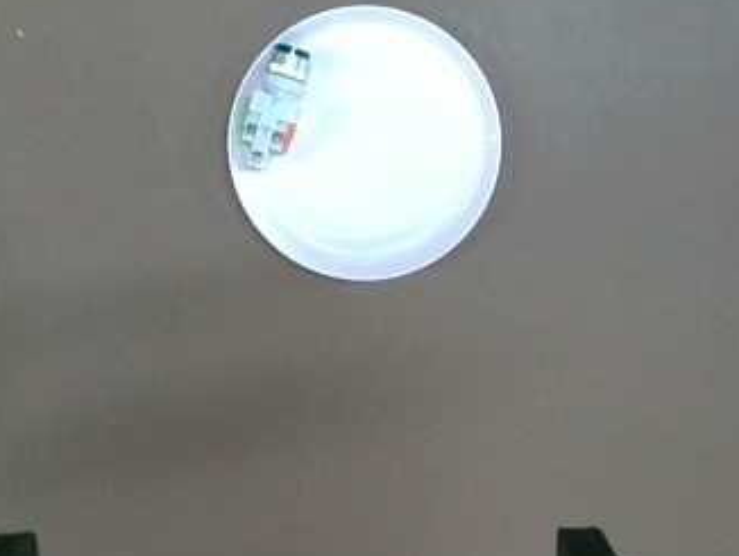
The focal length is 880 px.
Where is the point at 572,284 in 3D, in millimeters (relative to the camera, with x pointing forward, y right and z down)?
(620, 142, 4)

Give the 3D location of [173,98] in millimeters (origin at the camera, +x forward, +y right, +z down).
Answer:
(602, -136, -125)

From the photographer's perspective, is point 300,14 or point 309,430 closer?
point 300,14

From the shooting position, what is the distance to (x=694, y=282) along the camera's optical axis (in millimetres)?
619

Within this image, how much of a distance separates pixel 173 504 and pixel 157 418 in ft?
0.214

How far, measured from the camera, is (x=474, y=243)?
61.6cm

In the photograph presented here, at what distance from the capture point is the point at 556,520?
0.647 meters

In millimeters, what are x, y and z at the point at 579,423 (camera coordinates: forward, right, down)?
(635, 150, 103)

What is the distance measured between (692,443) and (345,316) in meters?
0.265

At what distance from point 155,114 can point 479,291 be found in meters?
0.258

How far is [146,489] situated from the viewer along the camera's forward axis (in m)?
0.645

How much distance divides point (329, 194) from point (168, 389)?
0.182m

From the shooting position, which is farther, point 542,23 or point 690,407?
point 690,407

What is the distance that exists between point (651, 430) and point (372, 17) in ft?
1.152

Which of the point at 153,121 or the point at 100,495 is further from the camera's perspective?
the point at 100,495

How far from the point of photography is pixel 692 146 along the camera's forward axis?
0.605 m

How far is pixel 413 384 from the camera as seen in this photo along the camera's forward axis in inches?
24.86

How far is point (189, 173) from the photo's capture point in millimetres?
610

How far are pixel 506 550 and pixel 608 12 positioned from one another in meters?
0.388

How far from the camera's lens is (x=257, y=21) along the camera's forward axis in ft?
1.946

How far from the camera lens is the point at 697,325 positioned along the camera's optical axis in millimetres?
624
